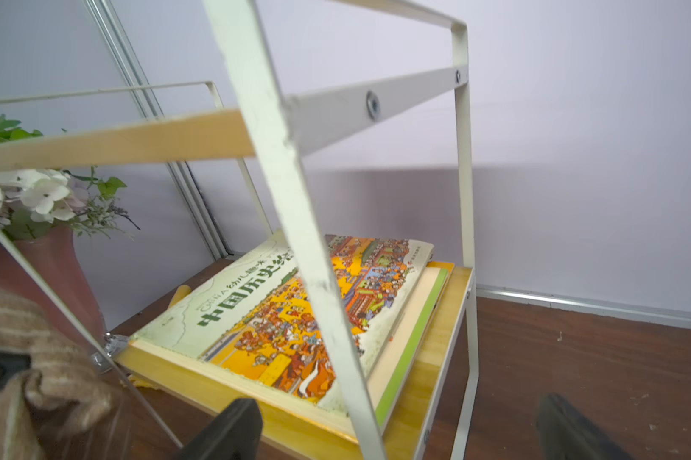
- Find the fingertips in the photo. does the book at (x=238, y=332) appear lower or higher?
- higher
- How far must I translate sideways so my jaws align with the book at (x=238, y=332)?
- left: 12.7 cm
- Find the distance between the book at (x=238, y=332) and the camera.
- 25.3 cm
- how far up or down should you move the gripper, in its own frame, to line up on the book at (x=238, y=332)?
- down: 9.5 cm
